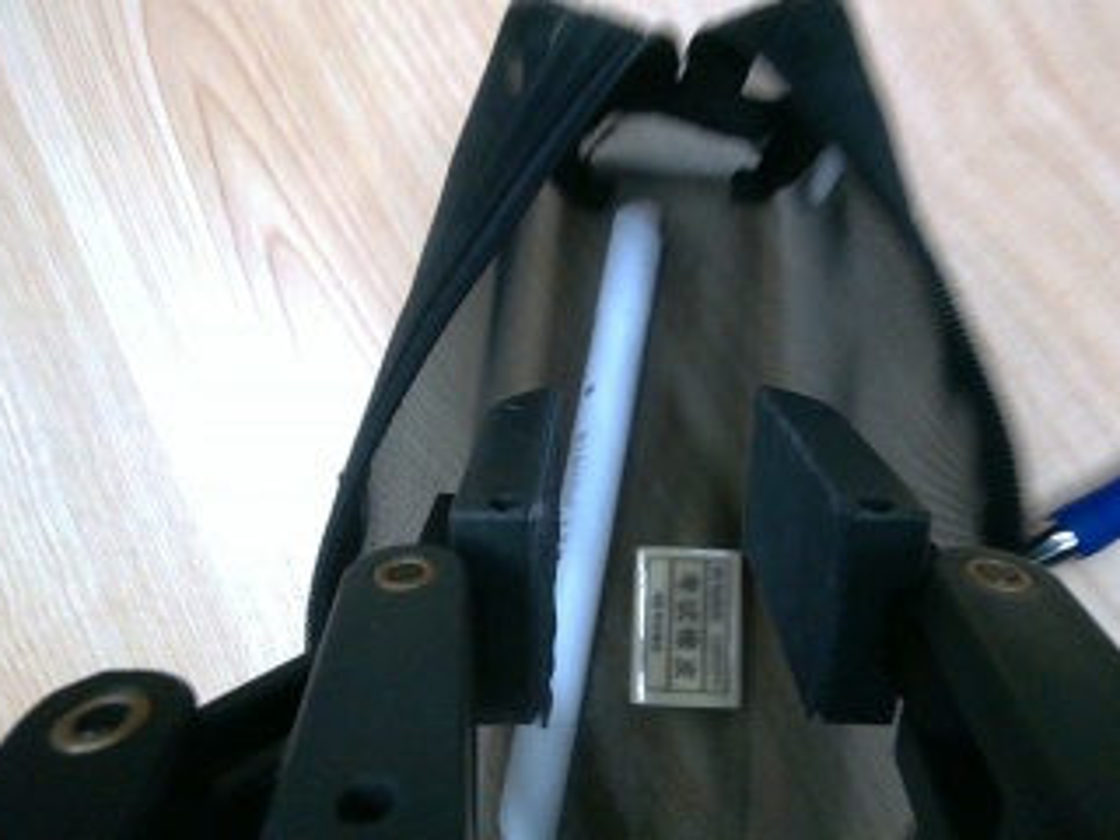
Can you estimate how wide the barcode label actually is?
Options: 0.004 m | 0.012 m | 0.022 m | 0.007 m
0.022 m
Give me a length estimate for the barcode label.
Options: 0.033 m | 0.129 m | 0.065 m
0.033 m
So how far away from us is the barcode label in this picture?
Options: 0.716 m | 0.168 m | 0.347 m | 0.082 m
0.168 m
